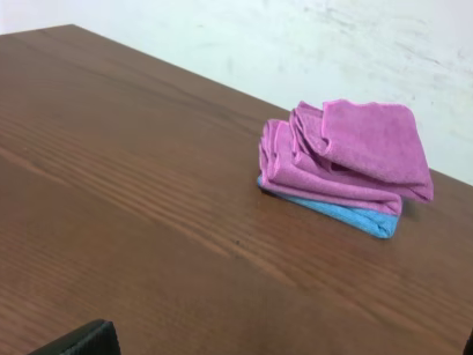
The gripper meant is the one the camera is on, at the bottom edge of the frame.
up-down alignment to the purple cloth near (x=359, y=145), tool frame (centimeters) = down by 3.6
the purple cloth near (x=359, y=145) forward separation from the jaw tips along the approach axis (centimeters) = 29.8
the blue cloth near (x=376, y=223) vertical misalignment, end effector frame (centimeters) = down by 11.8
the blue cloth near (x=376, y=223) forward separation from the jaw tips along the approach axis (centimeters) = 28.3
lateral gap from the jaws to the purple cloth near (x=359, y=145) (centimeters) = right by 7.1
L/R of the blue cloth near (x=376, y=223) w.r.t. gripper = right
